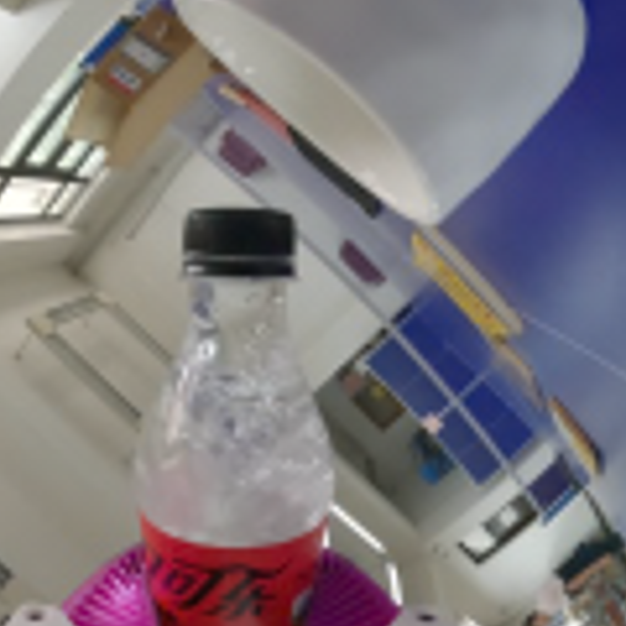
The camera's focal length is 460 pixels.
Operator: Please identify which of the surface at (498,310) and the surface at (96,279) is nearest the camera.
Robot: The surface at (498,310)
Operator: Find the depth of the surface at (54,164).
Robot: Approximately 4.38 m
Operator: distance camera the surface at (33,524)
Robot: Approximately 2.64 m
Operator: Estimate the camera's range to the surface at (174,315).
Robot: Approximately 6.48 m
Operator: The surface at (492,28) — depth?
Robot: Approximately 0.10 m
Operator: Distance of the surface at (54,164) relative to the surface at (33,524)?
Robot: Approximately 3.84 m
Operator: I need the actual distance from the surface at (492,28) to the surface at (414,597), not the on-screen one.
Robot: Approximately 7.87 m
